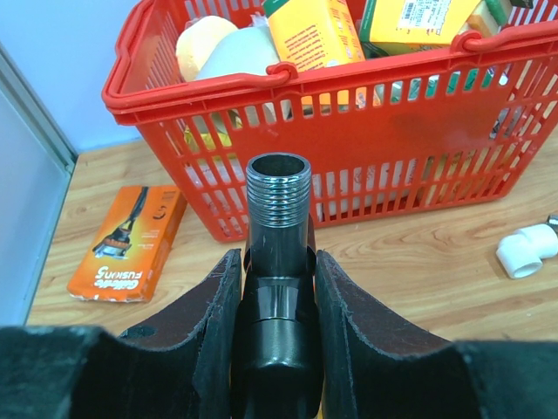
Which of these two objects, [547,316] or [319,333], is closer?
[319,333]

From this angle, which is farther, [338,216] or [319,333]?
[338,216]

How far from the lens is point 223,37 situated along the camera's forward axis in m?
0.48

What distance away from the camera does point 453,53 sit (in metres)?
0.29

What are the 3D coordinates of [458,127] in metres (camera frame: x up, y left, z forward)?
(0.079, -0.173, 0.362)

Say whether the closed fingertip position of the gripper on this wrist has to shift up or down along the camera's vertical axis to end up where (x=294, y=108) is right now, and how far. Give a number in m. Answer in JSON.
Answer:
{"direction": "up", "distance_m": 0.105}

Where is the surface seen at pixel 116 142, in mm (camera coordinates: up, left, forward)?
(125, 306, 711)

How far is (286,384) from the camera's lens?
0.10m

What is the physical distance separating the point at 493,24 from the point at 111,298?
20.30 inches

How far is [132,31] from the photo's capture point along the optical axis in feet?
1.28

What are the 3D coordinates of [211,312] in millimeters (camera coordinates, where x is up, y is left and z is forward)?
(-24, 15, 86)

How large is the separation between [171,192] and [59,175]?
269 mm

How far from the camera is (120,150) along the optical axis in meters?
0.67

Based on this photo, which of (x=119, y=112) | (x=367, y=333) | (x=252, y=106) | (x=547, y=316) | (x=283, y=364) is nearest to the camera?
(x=367, y=333)

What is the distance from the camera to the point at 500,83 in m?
0.33

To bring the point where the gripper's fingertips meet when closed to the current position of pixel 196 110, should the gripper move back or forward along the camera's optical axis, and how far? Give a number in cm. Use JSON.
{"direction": "forward", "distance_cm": 15.8}

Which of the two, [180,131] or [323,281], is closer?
[323,281]

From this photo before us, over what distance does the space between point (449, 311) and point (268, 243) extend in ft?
1.12

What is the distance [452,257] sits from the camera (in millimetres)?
433

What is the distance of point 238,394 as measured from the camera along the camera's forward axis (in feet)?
0.35

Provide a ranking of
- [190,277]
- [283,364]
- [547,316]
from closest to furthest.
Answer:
1. [283,364]
2. [547,316]
3. [190,277]

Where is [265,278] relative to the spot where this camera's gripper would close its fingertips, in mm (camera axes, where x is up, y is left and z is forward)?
(-4, 5, -24)

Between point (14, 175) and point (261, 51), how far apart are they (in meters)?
0.43

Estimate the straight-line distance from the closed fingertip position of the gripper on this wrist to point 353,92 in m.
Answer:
0.21

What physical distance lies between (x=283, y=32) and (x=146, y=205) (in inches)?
11.66

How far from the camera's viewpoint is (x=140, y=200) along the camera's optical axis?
541 millimetres

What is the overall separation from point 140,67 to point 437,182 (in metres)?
0.34
